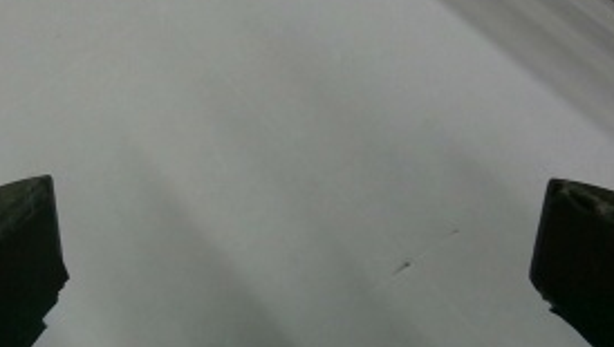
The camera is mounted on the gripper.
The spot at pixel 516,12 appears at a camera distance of 17.4 cm.
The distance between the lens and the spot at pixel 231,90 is 16.0 cm.
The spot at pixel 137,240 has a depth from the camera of 14.2 cm.
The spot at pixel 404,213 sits 14.9 cm from the camera.
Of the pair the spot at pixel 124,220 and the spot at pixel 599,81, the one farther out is the spot at pixel 599,81.
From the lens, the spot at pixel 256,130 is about 15.5 cm away.
